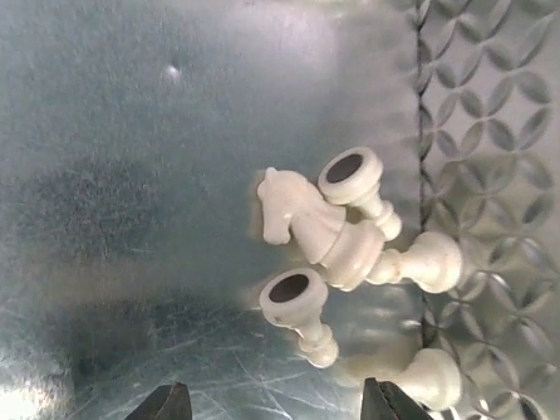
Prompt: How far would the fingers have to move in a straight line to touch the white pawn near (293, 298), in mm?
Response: 26 millimetres.

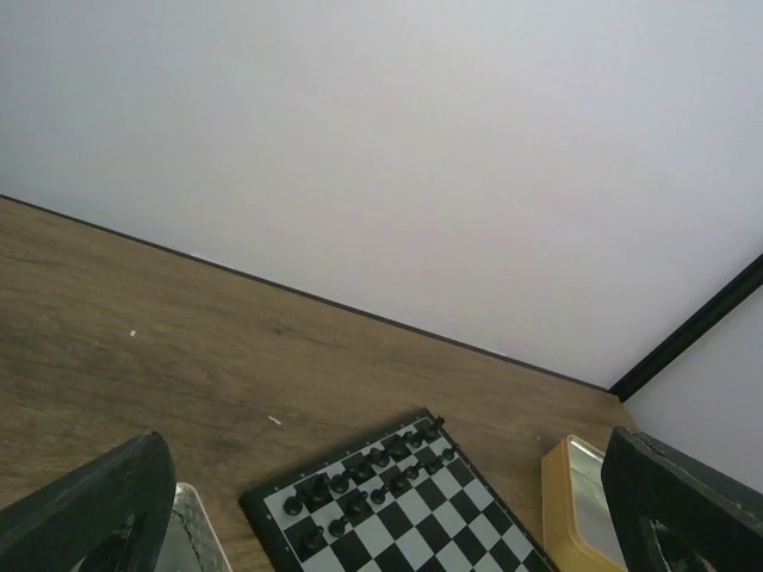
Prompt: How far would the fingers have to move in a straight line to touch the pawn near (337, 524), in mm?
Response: 387 millimetres.

